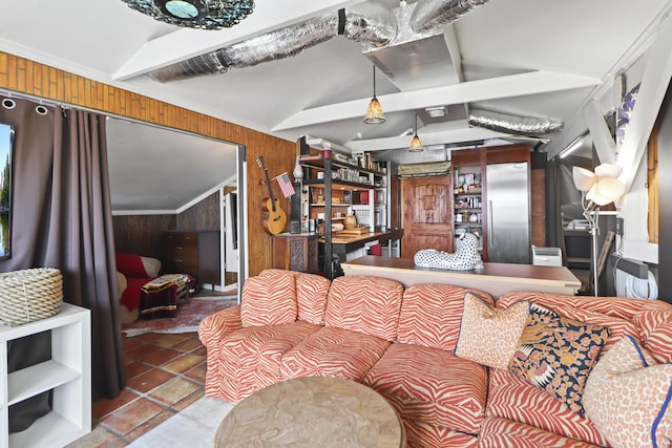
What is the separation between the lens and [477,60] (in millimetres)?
3234

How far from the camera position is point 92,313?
90.7 inches

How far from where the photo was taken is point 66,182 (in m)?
2.23

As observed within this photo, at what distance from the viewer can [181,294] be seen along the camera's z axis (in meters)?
4.47

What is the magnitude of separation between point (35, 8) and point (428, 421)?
10.4 ft

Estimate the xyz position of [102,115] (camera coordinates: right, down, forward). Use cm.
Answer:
(-178, -82, 243)

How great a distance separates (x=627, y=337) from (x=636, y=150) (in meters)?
1.39

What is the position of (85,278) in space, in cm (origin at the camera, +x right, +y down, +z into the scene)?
(-179, 39, 229)

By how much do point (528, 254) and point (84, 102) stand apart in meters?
5.77

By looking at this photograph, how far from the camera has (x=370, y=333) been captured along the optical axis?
228 centimetres

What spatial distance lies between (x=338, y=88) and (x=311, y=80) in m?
0.47

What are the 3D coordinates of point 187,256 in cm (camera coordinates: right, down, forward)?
(-235, 52, 506)

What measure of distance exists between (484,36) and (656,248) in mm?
2060

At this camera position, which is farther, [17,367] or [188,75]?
[188,75]

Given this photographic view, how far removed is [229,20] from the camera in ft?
4.12

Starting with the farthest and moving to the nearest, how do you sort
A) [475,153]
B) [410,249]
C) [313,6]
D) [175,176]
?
[410,249]
[475,153]
[175,176]
[313,6]

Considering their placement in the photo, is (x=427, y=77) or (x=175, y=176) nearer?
(x=427, y=77)

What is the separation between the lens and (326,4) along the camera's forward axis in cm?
174

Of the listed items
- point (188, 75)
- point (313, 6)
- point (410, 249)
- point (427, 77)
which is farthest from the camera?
point (410, 249)

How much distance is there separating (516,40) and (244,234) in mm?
3394

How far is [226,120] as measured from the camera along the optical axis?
11.8ft

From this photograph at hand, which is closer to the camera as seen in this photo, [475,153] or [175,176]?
[175,176]

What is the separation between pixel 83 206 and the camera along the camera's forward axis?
7.36 ft
